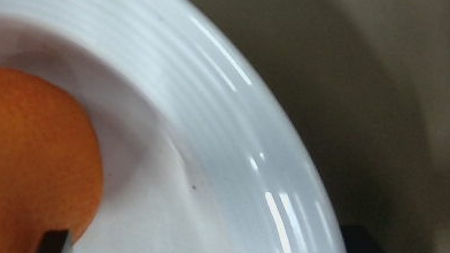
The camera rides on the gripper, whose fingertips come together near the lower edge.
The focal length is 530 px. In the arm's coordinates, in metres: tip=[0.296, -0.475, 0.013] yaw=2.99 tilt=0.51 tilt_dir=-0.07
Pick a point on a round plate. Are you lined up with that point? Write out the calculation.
Round plate: at (214, 235)
Where the gripper would land: (209, 239)
Gap right in the picture ≈ 0.002 m
Gap up in the picture ≈ 0.002 m
Picture right, in the arm's axes = (cos(yaw), sin(yaw)) = (cos(2.99), sin(2.99)) = (-0.989, 0.151)
Picture up, in the arm's axes = (-sin(yaw), cos(yaw)) = (-0.151, -0.989)
Move = gap right * picture right + gap up * picture up = 0.002 * (-0.989, 0.151) + 0.002 * (-0.151, -0.989) = (-0.002, -0.002) m
Goal = tip + move = (0.296, -0.475) + (-0.002, -0.002) = (0.294, -0.477) m
Distance to move = sqrt((-0.002)^2 + (-0.002)^2) = 0.003 m
Lined up (within 0.02 m)? 0.003 < 0.02, so yes
